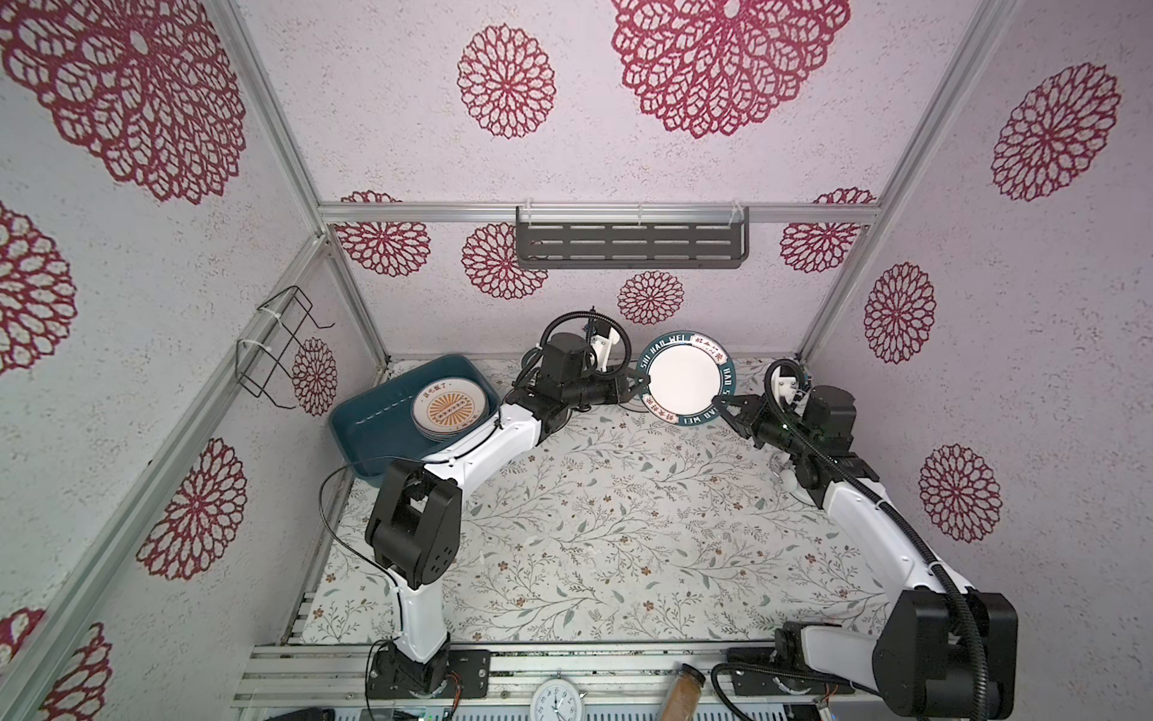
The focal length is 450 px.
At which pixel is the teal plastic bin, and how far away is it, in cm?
(408, 417), 105.2 cm
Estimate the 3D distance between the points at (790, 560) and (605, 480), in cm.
40.2
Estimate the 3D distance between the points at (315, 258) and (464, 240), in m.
0.308
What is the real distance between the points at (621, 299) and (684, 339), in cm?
37.1
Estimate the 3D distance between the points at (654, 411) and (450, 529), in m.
0.433
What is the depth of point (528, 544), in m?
0.905
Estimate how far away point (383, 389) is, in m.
1.083
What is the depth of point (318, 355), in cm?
99.4
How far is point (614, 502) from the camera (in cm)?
96.5
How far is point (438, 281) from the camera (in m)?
1.098
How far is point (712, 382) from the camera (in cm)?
82.1
